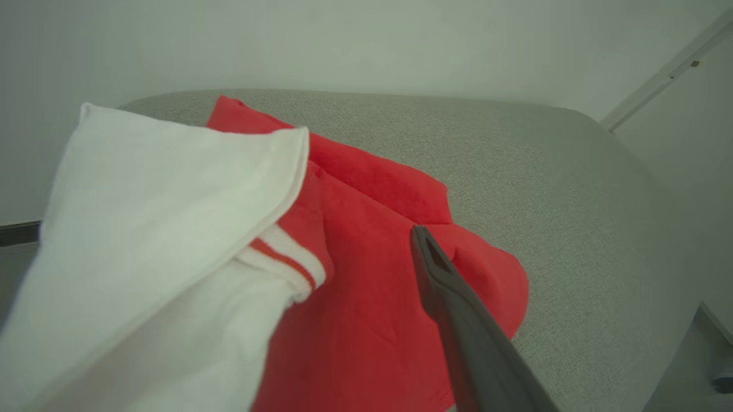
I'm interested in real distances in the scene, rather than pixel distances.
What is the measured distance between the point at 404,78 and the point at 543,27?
0.23m

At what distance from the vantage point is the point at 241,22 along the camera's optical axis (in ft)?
1.00

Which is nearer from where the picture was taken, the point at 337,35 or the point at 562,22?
the point at 337,35

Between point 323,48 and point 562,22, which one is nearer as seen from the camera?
point 323,48

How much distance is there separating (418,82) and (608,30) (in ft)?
1.19

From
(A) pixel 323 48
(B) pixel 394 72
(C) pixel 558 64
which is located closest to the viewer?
(A) pixel 323 48

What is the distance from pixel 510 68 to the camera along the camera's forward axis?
0.48 meters

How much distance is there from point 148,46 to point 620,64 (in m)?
0.83

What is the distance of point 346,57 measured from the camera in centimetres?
38.2

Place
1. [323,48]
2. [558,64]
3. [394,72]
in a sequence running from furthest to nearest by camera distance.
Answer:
1. [558,64]
2. [394,72]
3. [323,48]

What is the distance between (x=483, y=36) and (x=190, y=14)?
0.39 m

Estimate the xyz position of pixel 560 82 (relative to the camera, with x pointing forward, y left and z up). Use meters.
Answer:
(0.556, -0.388, 0.293)

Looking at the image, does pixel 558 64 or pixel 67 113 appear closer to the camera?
pixel 67 113

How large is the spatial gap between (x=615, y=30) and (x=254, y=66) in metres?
0.62

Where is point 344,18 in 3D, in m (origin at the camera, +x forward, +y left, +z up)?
(0.337, 0.029, 0.254)

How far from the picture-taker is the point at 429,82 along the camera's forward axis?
458mm

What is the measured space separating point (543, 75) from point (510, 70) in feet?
0.30

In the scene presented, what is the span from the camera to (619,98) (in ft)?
2.18

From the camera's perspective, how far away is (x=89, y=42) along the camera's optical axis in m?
0.27

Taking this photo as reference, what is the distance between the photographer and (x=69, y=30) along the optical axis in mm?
253

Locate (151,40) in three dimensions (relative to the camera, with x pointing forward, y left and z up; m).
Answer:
(0.289, 0.233, 0.200)

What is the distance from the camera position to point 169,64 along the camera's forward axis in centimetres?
31.5

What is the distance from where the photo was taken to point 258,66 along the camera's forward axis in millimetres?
353
